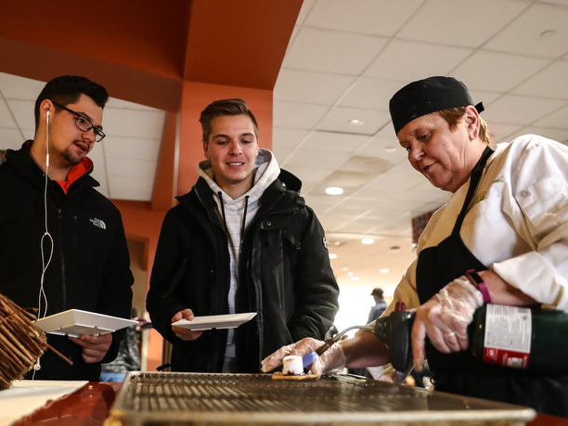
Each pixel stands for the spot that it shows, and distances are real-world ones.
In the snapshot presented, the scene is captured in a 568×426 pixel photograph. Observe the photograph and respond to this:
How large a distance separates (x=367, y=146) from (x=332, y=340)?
4.63 meters

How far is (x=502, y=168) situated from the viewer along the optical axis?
1184 mm

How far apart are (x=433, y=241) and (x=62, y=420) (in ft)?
3.20

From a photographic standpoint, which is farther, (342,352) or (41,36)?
(41,36)

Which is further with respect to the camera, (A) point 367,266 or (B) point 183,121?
(A) point 367,266

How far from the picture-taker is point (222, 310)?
1.74 metres

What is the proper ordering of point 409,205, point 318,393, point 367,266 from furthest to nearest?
point 367,266, point 409,205, point 318,393

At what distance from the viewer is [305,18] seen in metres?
3.36

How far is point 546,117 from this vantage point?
16.8 feet

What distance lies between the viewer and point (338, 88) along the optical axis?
4345 millimetres

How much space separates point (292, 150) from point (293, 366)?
4.85 metres

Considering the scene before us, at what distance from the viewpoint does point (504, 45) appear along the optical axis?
3806 millimetres

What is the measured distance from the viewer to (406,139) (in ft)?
4.93

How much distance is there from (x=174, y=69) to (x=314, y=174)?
3.55 m

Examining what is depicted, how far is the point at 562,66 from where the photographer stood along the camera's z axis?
4.17 m

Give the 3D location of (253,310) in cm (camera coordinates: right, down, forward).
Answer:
(-10, 31, 169)

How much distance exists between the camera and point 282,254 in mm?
1819

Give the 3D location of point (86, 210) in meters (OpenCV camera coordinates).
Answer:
(-0.71, -0.01, 1.86)

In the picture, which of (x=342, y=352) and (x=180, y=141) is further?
(x=180, y=141)

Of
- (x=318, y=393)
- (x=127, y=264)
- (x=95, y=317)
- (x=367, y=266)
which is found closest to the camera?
(x=318, y=393)

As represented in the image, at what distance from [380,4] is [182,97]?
1.33 m

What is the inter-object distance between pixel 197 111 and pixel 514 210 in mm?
2327

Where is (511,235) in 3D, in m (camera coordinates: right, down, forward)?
(0.48, 0.05, 1.14)
